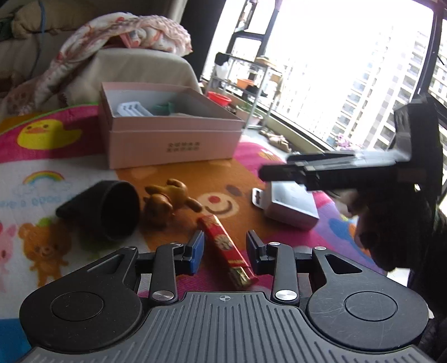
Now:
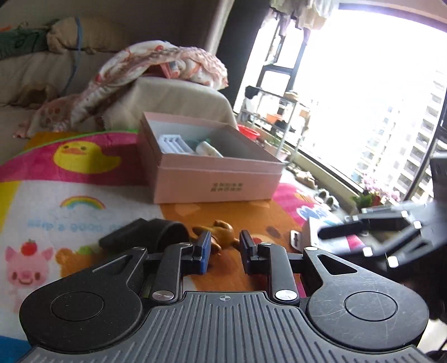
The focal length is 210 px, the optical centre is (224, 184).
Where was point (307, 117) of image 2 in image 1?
[279, 82]
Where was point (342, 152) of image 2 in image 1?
[316, 116]
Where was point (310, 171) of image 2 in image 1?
[283, 135]
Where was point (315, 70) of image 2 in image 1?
[287, 36]
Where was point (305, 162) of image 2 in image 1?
[278, 126]
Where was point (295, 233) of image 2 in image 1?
[257, 191]
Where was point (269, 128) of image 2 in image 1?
[240, 94]
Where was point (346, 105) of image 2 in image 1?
[319, 70]
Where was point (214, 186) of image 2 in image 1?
[170, 146]
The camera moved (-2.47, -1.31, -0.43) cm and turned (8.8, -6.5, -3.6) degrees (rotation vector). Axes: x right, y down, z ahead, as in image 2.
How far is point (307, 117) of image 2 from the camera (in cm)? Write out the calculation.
In image 1: (279, 82)
Lens distortion: too large to triangulate
Estimated depth ≈ 210.2 cm
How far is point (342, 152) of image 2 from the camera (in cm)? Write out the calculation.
In image 1: (316, 116)
Lens distortion: too large to triangulate
Estimated depth ≈ 215.7 cm
